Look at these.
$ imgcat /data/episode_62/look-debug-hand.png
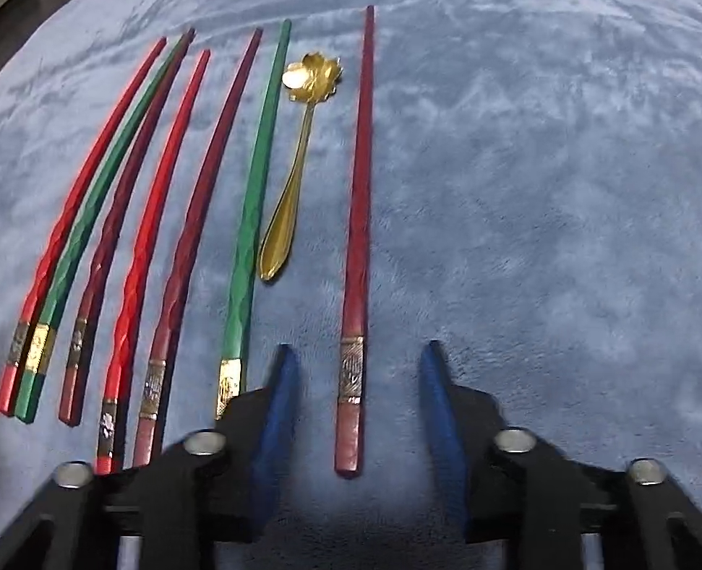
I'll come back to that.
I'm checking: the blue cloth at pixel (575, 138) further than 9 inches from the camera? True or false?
false
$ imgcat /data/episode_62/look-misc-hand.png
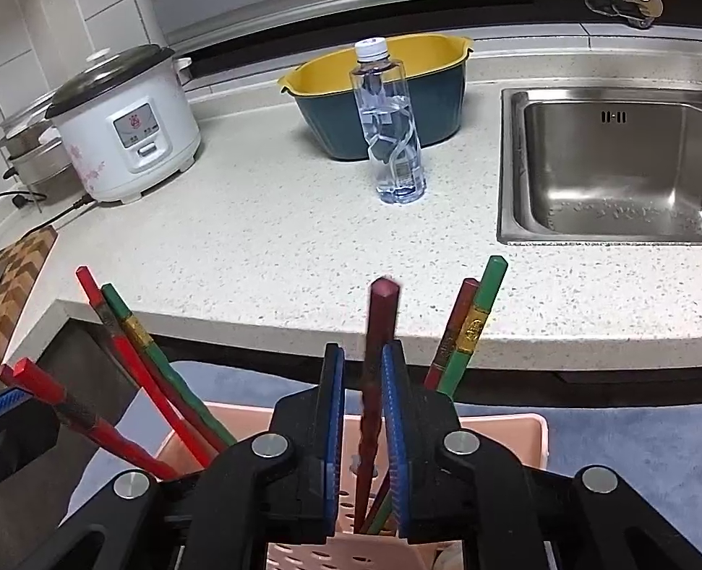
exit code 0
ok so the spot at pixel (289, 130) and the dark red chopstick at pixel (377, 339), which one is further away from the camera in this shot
the spot at pixel (289, 130)
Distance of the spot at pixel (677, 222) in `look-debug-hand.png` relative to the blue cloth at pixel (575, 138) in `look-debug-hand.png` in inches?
2.2 inches
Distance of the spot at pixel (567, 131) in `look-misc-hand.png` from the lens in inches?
25.6 inches
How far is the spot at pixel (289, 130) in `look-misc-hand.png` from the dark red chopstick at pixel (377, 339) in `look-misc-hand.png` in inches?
27.2 inches
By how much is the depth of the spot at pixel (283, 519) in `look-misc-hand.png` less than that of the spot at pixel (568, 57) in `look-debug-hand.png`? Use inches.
4.7 inches
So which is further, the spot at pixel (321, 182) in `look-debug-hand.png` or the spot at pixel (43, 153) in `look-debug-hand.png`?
the spot at pixel (43, 153) in `look-debug-hand.png`
